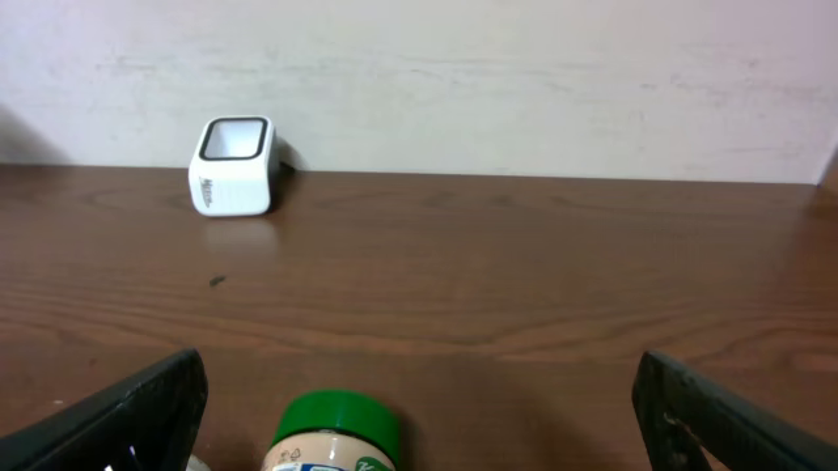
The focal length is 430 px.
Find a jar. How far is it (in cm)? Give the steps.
Location: (338, 427)
Edges: (278, 430), (398, 430)
Size in the image = 398 - 278 = 120 px
Actual size ≈ 5.9 cm
Depth = focal length · actual size / size in the image = 430 · 5.9 / 120 = 21.1 cm
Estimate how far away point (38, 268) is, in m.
0.41
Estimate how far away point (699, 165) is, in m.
0.60
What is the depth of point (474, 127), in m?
0.58
